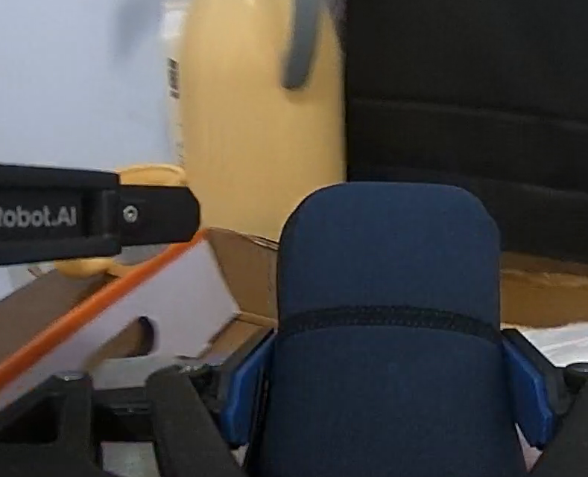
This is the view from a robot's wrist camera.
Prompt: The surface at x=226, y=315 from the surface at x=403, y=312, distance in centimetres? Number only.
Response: 28.3

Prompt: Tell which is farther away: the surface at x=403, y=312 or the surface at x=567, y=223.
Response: surface at x=567, y=223

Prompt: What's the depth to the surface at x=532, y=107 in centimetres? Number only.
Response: 42.9

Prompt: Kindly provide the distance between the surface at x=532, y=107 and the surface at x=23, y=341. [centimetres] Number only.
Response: 45.8

